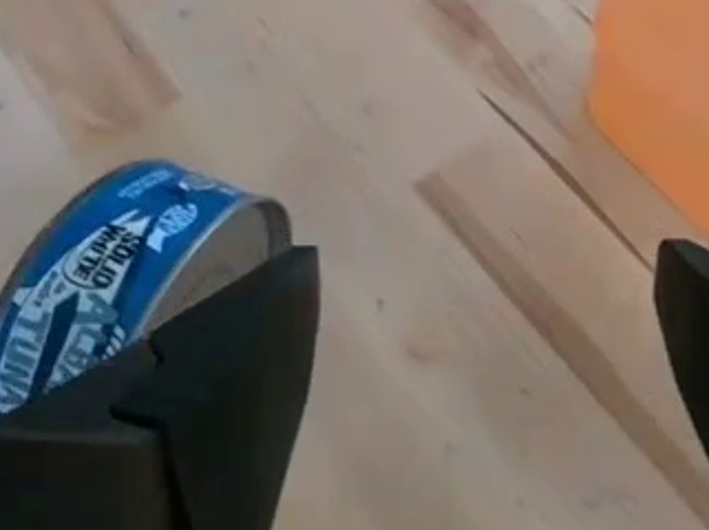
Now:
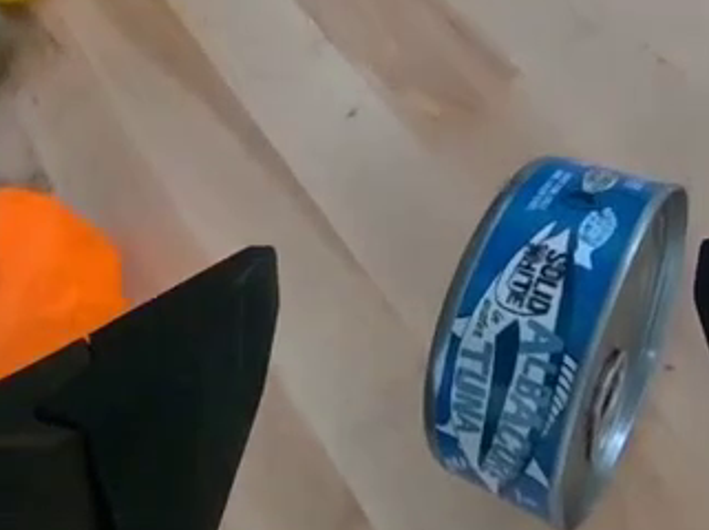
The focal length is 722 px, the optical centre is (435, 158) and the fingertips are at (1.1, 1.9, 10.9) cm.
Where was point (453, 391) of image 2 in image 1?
[3, 361]
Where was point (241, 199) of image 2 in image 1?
out of view
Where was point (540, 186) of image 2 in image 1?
[135, 179]
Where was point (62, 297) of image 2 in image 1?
out of view
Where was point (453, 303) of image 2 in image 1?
[20, 274]
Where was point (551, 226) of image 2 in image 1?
[134, 212]
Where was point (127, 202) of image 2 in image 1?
out of view
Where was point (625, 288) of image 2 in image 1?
[185, 271]
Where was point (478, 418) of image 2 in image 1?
[23, 389]
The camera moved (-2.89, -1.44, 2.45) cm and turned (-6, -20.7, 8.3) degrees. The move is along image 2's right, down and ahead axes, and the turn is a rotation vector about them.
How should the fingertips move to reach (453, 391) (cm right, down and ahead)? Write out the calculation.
Match in image 1: (3, 361)
Lens distortion: small
Corrected for the turn = (3, 361) rotated by (6, 20.7, -8.3) degrees = (333, 296)
Shift in x = 333 - 453 = -120 px
Pixels from centre = 333 - 435 = -102 px
Depth = (focal length × move right - pixels from centre × move ahead) / shift = (722 × (-2.89) - (-102) × 2.45) / (-120) = (-2086.58 - (-249.9)) / (-120) = -1836.68 / (-120) = 15.3 cm
Right of the camera = (x - centre x) × depth / focal length = (453 - 435) × 15.3 / 722 = 0.4 cm
Down from the camera = (y - centre y) × depth / focal length = (391 - 158) × 15.3 / 722 = 4.9 cm
From the fingertips = (right, down, depth) - fingertips = (0.4, 4.9, 15.3) - (1.1, 1.9, 10.9) = (-0.7, 3.0, 4.4) cm
Would closing now pinch that exact spot? no
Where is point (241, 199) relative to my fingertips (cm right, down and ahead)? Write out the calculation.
Match in image 1: out of view, so can't triangulate
Estimated depth ≈ 27.6 cm
Right of the camera = (x - centre x) × depth / focal length = (241 - 435) × 27.6 / 722 = -7.4 cm
Down from the camera = (y - centre y) × depth / focal length = (199 - 158) × 27.6 / 722 = 1.6 cm
From the fingertips = (right, down, depth) - fingertips = (-7.4, 1.6, 27.6) - (1.1, 1.9, 10.9) = (-8.5, -0.3, 16.7) cm
Would closing now pinch that exact spot? no
